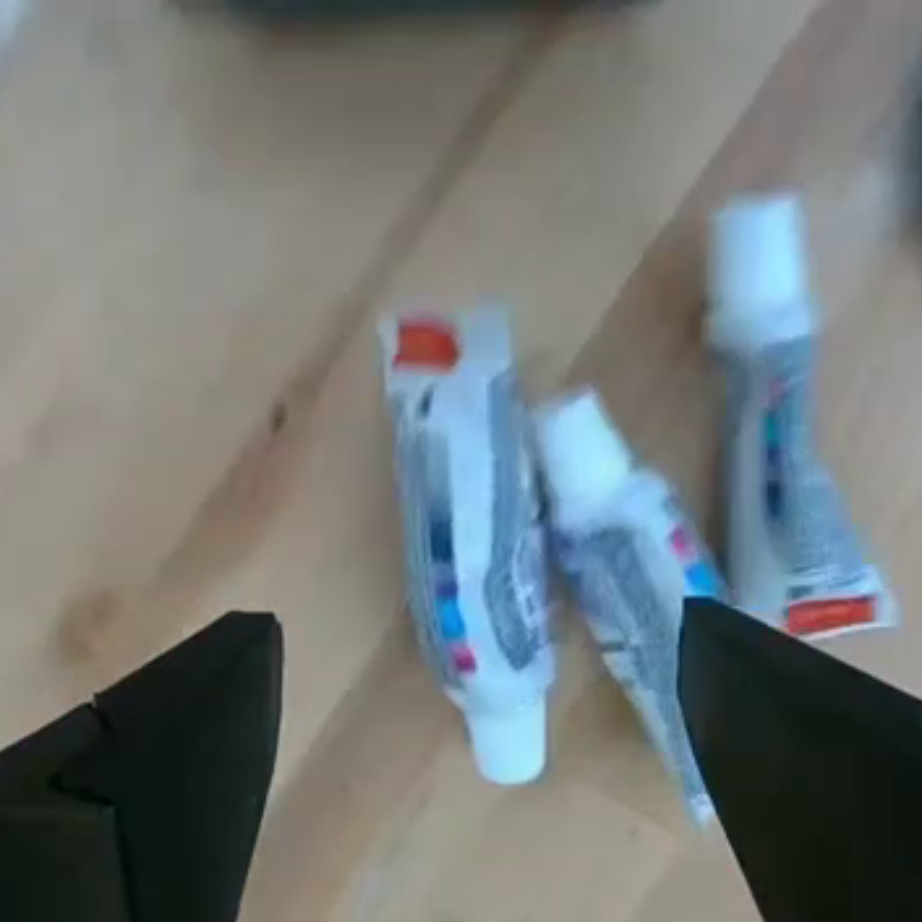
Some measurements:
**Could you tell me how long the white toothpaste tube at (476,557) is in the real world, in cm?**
10.1 cm.

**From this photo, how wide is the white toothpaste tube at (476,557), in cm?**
Approximately 2.8 cm.

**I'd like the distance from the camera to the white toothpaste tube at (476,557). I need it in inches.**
I'd estimate 6.6 in.

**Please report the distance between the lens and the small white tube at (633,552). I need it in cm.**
Somewhere near 17.8 cm.

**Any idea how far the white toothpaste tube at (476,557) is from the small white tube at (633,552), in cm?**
Looks like 3.5 cm.

